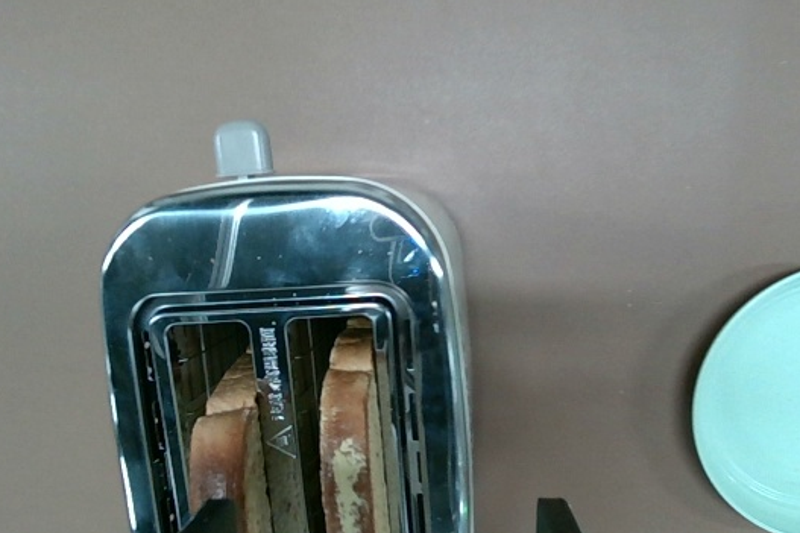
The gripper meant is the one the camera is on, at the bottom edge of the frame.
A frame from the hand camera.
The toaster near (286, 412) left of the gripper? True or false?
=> True.
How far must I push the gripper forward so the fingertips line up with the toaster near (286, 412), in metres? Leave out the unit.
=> 0.08
